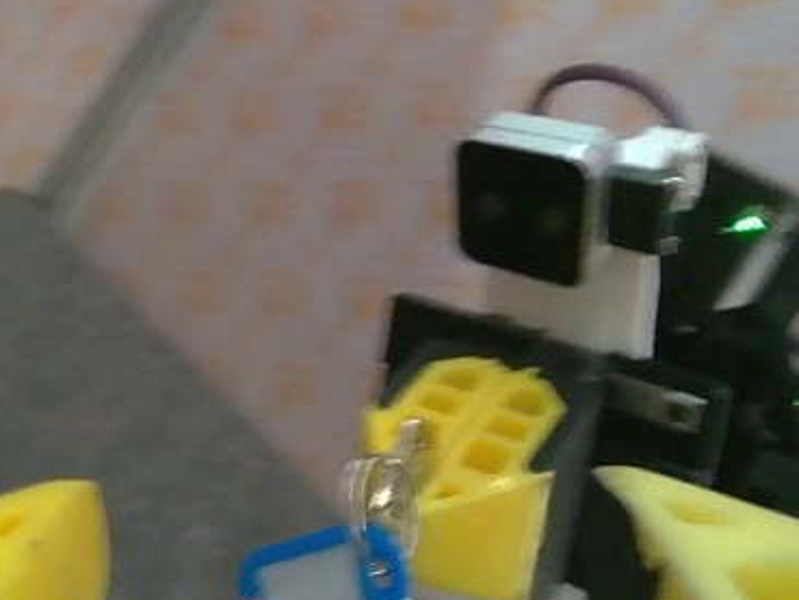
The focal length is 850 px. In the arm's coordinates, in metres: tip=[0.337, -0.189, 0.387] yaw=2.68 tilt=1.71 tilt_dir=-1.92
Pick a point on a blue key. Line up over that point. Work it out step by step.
Blue key: at (336, 577)
Spot straight below the gripper: below the image
Offset right in the image ≈ 0.036 m
Offset up in the image ≈ 0.068 m
Image right, in the arm's axes = (cos(yaw), sin(yaw)) = (cos(2.68), sin(2.68)) = (-0.895, 0.445)
Image up, in the arm's axes = (-sin(yaw), cos(yaw)) = (-0.445, -0.895)
Move = offset right × image right + offset up × image up = 0.036 × (-0.895, 0.445) + 0.068 × (-0.445, -0.895) = (-0.062, -0.045) m
Goal = tip + move = (0.337, -0.189) + (-0.062, -0.045) = (0.275, -0.234) m
Distance to move = √((-0.062)² + (-0.045)²) = 0.077 m
Lined up to begin with (within 0.02 m)? 0.077 ≥ 0.02, so no
